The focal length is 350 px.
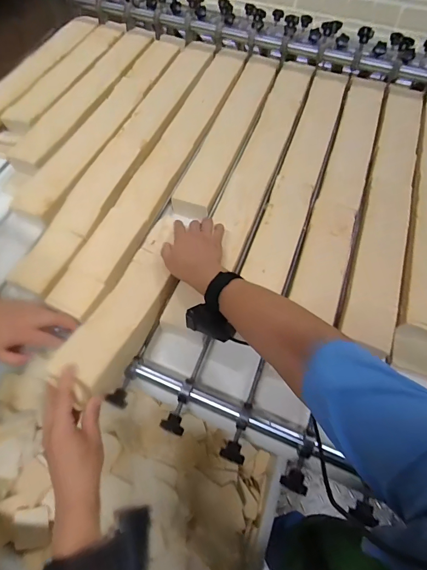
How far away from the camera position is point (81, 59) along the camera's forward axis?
871 mm

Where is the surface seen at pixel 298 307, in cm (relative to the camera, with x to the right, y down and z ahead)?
(10.2, 2.6, 41.9)

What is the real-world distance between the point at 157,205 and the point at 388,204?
0.444 meters

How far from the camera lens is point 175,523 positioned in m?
0.610

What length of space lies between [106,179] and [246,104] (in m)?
0.379

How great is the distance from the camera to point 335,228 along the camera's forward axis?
2.040 ft

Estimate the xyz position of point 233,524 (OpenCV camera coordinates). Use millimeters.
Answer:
(37, 448, 662)

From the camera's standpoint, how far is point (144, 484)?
623 millimetres

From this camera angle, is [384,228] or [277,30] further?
[277,30]

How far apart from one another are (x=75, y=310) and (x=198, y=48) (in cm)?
76.6

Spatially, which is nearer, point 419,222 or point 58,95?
point 419,222

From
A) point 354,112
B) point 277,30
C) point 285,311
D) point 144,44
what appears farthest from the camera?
point 277,30

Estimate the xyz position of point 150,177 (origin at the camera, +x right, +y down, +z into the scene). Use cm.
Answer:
(-12.9, -22.0, 70.2)

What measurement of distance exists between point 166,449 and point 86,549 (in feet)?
1.084

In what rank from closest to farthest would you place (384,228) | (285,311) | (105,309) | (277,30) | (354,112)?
(285,311) < (105,309) < (384,228) < (354,112) < (277,30)

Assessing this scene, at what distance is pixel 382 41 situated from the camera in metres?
0.964

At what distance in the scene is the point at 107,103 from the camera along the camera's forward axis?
2.640 ft

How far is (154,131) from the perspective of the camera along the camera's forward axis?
0.753 metres

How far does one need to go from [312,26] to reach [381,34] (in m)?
0.196

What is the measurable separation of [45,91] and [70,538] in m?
0.908

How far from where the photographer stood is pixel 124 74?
0.849 meters

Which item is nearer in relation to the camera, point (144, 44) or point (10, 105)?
point (10, 105)

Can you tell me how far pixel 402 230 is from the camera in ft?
2.083
